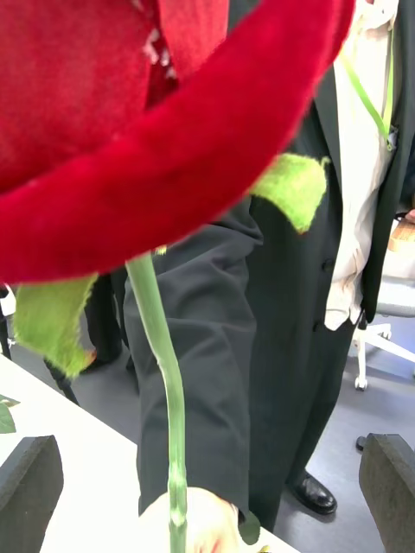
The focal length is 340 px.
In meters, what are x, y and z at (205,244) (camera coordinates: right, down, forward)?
(0.002, -0.036, 0.369)

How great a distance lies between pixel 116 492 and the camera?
1.485ft

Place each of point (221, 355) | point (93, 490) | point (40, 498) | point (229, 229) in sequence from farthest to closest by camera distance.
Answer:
point (93, 490), point (229, 229), point (221, 355), point (40, 498)

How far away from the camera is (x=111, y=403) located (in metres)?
1.646

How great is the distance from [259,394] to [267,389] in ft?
0.058

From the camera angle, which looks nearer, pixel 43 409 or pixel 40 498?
pixel 40 498

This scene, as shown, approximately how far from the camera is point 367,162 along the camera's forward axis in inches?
20.03

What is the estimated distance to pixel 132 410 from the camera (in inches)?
63.23

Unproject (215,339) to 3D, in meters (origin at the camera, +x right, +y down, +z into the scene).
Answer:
(0.012, 0.057, 0.316)

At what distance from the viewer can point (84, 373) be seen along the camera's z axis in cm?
185.5

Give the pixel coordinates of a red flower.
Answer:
[148, 130]

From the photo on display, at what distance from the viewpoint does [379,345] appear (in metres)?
1.980

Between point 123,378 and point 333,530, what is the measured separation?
1.160m

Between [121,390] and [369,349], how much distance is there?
152.7cm

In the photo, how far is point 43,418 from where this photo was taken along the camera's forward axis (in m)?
0.573

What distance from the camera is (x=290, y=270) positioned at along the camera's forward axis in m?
0.508

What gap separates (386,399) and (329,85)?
1707 mm

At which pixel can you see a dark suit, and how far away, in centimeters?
[259, 346], 56.8 centimeters

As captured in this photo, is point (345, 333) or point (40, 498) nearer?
point (40, 498)
